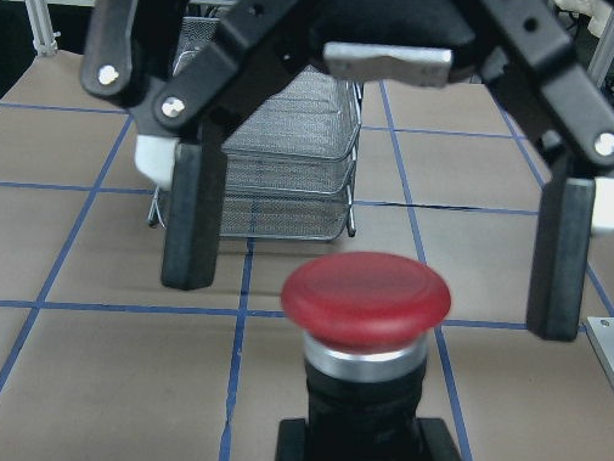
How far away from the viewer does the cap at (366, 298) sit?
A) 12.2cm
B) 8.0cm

A

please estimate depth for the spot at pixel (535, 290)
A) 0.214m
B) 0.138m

B

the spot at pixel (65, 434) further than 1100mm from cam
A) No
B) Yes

A

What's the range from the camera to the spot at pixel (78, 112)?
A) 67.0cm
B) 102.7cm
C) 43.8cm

B

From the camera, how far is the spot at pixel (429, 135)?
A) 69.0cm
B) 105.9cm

B

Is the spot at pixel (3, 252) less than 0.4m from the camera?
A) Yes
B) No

B

